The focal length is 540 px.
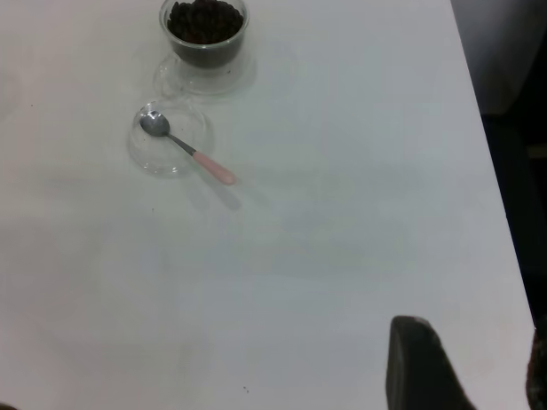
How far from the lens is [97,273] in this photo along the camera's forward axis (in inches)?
18.77

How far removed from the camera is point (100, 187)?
0.519 m

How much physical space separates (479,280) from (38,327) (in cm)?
38.3

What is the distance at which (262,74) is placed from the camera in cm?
59.7

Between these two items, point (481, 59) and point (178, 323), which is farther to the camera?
point (481, 59)

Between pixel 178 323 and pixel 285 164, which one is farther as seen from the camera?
pixel 285 164

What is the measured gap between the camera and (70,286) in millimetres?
470

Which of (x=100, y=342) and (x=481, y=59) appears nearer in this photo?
(x=100, y=342)

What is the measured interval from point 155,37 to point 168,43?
17 millimetres

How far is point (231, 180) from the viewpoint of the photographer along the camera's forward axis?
526 millimetres

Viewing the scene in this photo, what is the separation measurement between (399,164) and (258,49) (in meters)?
0.209

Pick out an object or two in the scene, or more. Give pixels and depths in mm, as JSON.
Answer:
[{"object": "cup lid", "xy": [166, 159], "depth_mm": 538}, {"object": "coffee cup", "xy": [202, 35], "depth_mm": 539}, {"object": "pink spoon", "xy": [187, 148], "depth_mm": 543}]

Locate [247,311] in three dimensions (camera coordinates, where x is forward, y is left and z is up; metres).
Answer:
(0.466, 0.023, -0.092)

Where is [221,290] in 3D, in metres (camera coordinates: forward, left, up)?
(0.474, 0.046, -0.075)

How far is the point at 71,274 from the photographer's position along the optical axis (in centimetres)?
47.5

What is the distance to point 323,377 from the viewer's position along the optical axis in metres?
0.442

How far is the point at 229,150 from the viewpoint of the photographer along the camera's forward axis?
21.52 inches

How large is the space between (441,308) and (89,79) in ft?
1.397
